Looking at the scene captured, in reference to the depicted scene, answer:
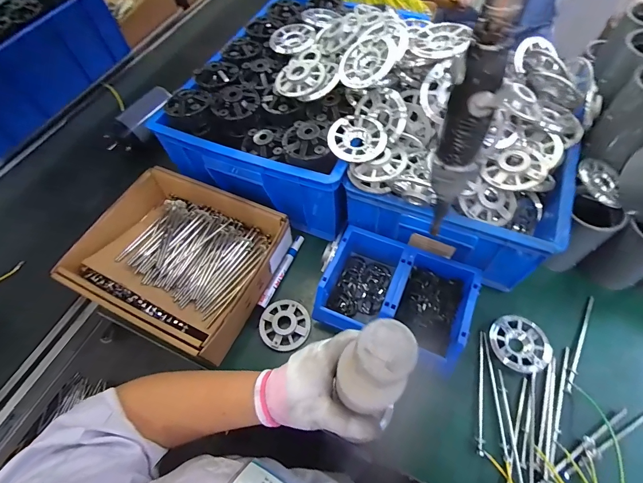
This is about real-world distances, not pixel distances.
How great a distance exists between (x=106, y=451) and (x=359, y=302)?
1.198 ft

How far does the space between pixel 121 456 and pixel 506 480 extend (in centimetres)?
43.3

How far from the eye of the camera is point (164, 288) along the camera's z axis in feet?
1.743

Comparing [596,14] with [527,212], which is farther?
[596,14]

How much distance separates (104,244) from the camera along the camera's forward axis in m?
0.587

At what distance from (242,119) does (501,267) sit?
0.460m

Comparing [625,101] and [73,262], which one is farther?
[73,262]

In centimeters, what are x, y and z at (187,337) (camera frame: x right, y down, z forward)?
(-20.1, 14.3, 50.0)

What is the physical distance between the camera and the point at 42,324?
0.684 m

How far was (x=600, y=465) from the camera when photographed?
40.9cm

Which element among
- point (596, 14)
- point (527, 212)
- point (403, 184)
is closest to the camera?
point (403, 184)

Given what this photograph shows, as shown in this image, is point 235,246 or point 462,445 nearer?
point 462,445

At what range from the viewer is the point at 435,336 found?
0.498 metres

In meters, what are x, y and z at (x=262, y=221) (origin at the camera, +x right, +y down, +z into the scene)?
(-0.104, -0.035, 0.594)

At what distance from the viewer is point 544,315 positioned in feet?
1.732

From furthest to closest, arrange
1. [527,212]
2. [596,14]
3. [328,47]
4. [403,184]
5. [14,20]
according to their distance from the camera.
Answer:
[596,14], [14,20], [328,47], [527,212], [403,184]

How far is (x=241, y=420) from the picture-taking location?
347 mm

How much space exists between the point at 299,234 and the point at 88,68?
96.8 centimetres

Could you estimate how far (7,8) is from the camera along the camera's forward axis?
810mm

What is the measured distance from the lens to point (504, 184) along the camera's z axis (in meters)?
0.439

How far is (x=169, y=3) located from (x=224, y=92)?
88.4cm

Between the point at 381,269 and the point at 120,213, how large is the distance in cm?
47.8

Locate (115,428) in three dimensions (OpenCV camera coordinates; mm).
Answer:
(-194, 175, 314)
